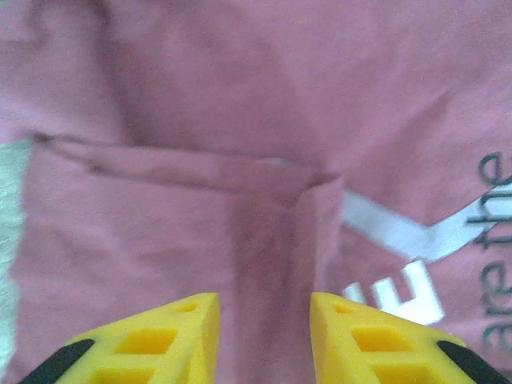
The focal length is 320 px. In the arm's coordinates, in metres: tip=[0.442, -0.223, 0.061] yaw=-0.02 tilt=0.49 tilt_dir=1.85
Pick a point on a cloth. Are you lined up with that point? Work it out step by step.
Cloth: at (162, 108)
Spot straight below the gripper: (277, 279)
Error right in the picture ≈ -0.049 m
Error up in the picture ≈ 0.073 m
Picture right, in the arm's axes = (cos(yaw), sin(yaw)) = (cos(-0.02), sin(-0.02)) = (1.000, -0.020)
Picture up, in the arm's axes = (-sin(yaw), cos(yaw)) = (0.020, 1.000)
Move = error right × picture right + error up × picture up = -0.049 × (1.000, -0.020) + 0.073 × (0.020, 1.000) = (-0.048, 0.074) m
Goal = tip + move = (0.442, -0.223) + (-0.048, 0.074) = (0.394, -0.149) m
Length of the move = √((-0.048)² + 0.074²) = 0.088 m
Lined up (within 0.02 m)? 0.088 ≥ 0.02, so no
